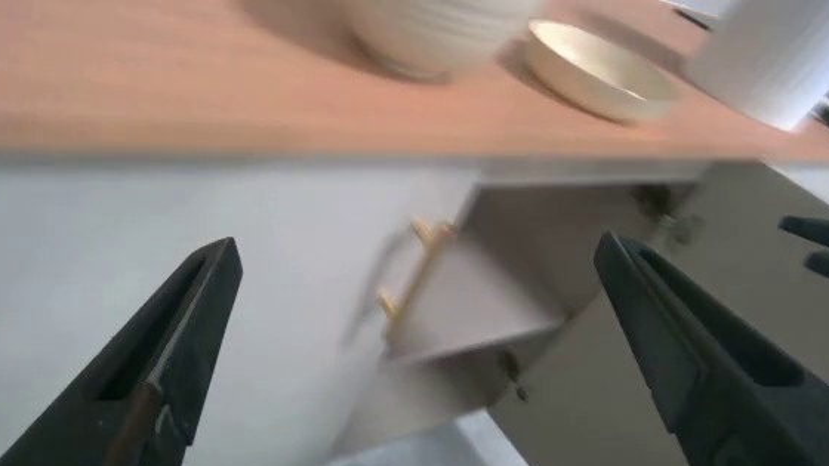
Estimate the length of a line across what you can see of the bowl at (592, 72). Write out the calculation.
Physical size ≈ 12.9 cm
Edge pixels: (529, 41), (667, 110)
Size in the image = √((667 - 529)² + (110 - 41)²) = 154 px
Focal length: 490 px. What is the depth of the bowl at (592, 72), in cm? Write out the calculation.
Distance = focal length × physical size / size in the image = 490 × 12.9 / 154 = 41.0 cm
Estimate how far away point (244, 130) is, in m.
0.219
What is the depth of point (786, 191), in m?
0.530
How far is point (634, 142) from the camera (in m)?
0.389
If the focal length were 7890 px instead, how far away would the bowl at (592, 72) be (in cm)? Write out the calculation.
Distance = focal length × physical size / size in the image = 7890 × 12.9 / 154 = 660.9 cm
